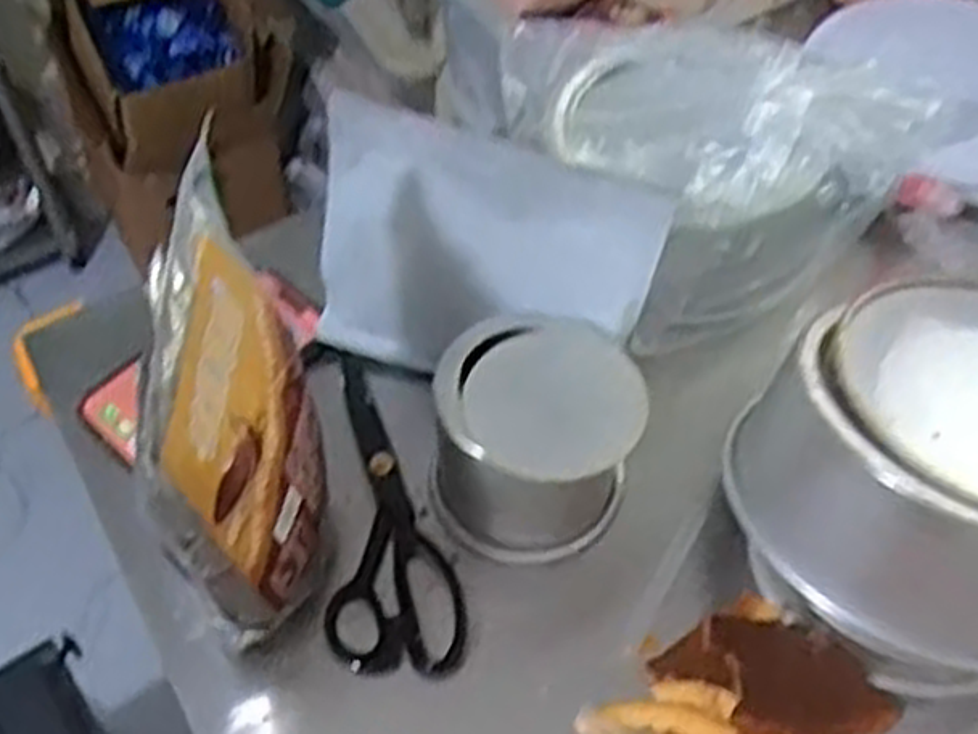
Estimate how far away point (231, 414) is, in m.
0.587
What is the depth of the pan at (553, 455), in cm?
68.9
